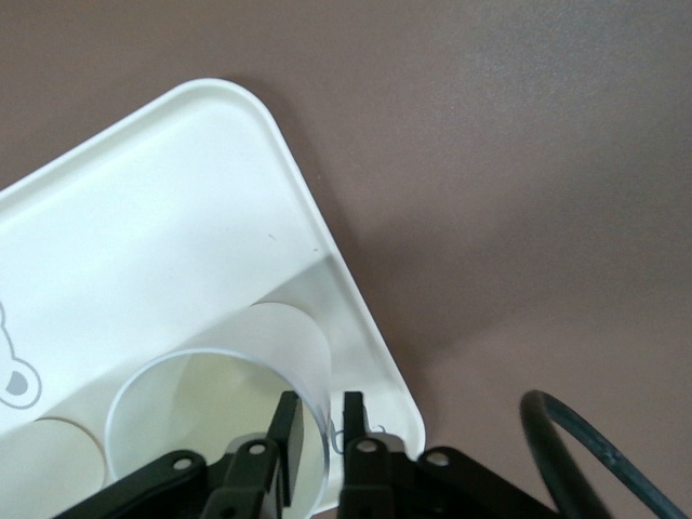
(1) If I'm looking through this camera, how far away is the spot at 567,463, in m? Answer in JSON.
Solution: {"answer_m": 0.094}
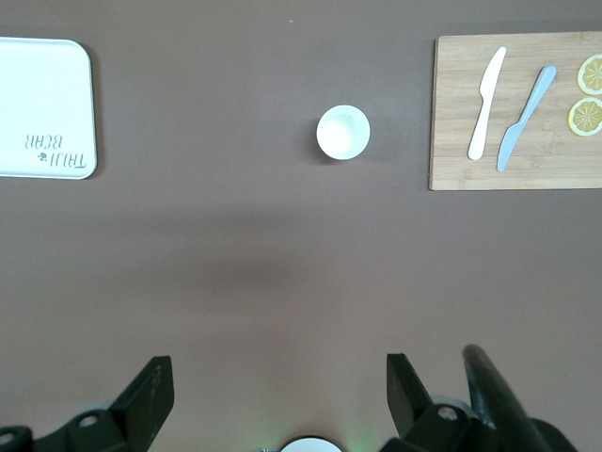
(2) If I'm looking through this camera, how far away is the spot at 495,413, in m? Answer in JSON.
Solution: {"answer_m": 0.106}
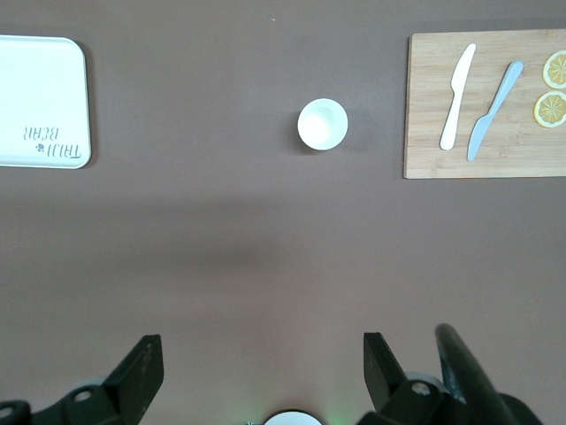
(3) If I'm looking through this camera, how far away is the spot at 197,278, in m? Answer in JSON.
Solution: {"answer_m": 0.653}
